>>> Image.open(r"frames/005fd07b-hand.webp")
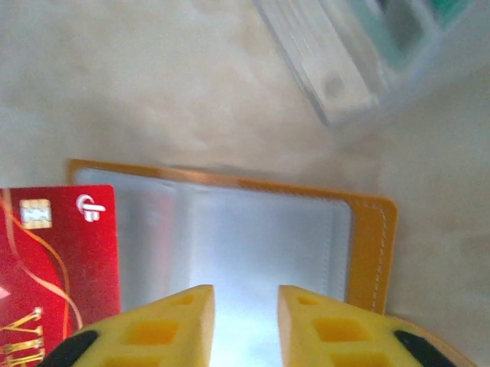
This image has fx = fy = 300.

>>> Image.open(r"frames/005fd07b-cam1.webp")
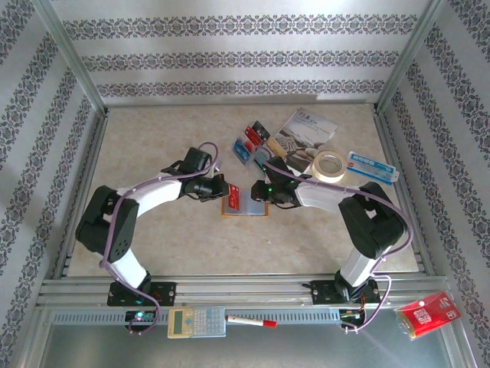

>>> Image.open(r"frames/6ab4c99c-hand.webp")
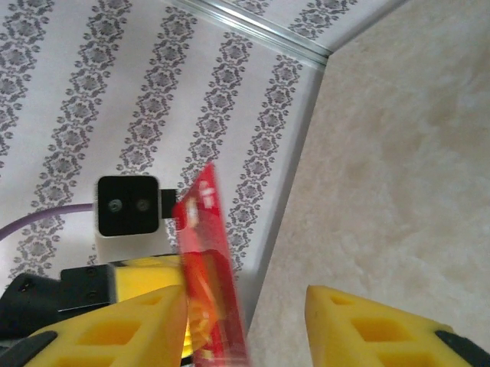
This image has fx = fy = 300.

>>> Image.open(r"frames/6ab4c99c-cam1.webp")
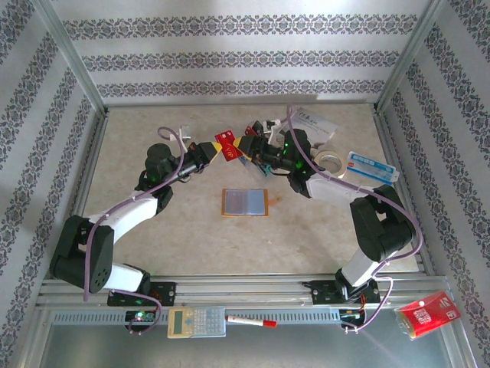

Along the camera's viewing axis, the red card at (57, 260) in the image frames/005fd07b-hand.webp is 4.5 inches out.
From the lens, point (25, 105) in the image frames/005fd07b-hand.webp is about 7.4 inches away.
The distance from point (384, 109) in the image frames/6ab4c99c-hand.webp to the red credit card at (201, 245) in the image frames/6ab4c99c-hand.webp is 16.2 inches.
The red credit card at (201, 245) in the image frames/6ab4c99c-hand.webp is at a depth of 4.5 inches.
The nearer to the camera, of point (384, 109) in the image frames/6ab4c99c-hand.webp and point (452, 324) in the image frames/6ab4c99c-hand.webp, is point (452, 324) in the image frames/6ab4c99c-hand.webp.
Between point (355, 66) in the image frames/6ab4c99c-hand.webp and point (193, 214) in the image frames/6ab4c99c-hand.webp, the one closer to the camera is point (193, 214) in the image frames/6ab4c99c-hand.webp.
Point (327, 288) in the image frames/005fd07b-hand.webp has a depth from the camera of 4.0 inches.
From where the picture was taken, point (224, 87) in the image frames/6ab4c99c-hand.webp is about 27.0 inches away.
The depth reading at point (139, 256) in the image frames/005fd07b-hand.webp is 5.5 inches.
